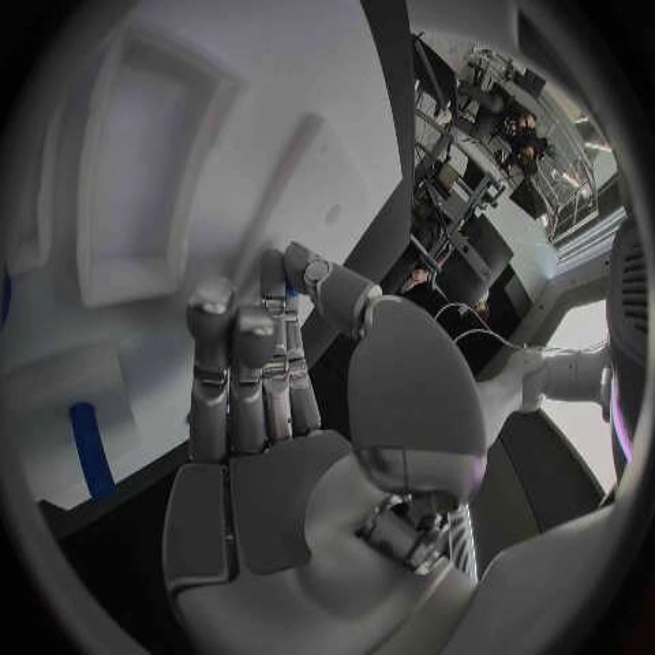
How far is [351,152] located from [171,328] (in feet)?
0.486

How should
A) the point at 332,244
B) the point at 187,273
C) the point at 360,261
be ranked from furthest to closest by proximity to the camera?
1. the point at 360,261
2. the point at 332,244
3. the point at 187,273

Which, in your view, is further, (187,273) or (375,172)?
(375,172)

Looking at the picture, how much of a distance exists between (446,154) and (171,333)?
1.592 meters

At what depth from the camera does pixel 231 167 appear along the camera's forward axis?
0.200 feet

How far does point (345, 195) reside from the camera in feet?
0.427

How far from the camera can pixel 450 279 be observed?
1038mm

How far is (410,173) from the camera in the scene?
0.662 feet

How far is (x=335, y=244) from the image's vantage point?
17.7cm

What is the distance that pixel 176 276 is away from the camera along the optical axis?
0.062 m

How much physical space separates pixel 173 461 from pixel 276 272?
1.069 feet

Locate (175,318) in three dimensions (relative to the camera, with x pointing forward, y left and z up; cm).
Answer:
(8.8, 8.8, 0.4)

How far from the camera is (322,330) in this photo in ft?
1.465

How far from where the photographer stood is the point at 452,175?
3.030ft

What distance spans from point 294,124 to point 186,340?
0.124m

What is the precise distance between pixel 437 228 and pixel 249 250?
4.510ft

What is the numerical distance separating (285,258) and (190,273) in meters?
0.058

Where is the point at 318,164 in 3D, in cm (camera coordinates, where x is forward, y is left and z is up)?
(8.8, 0.3, 7.4)

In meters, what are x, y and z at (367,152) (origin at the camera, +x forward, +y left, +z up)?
(0.113, -0.034, 0.106)

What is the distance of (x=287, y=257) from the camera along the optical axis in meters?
0.112

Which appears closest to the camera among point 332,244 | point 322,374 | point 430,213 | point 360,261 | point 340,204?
point 340,204

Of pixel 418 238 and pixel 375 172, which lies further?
pixel 418 238

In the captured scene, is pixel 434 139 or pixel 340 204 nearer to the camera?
pixel 340 204
